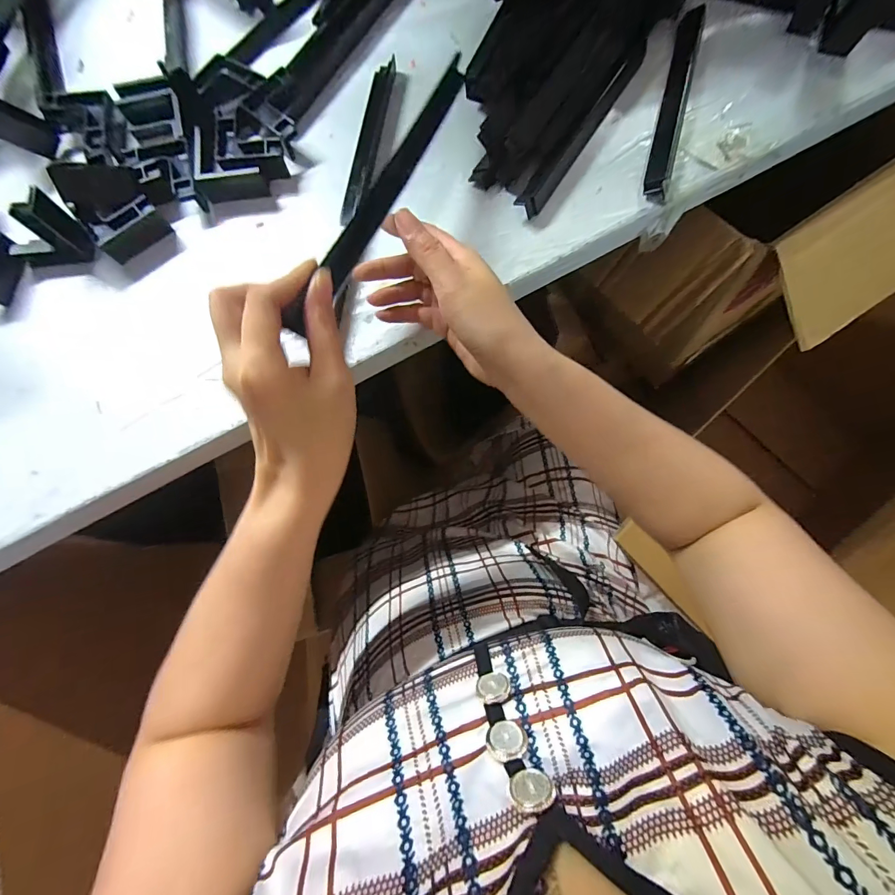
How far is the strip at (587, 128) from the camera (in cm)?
36.3
